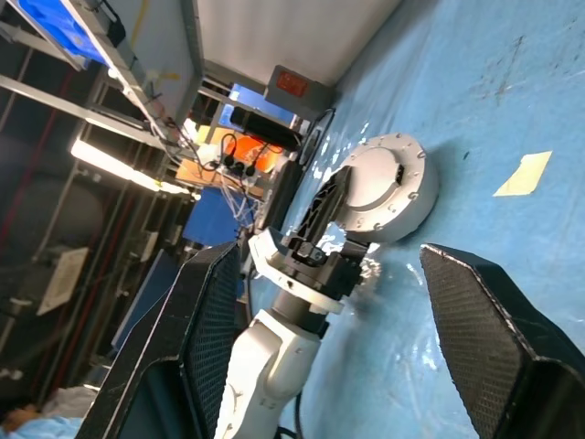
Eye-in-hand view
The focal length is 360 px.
### Find the distance between the housing at (384, 187) and the spot at (570, 133). Roughly is fine.
The distance is about 115 mm.

### Please report how much more distance separates the camera from the spot at (123, 124) than from the housing at (384, 187). Roughly is fine.
770 mm farther.

### Let me know the depth of the spot at (497, 176). Roughly is fine.
Estimated at 223 mm.

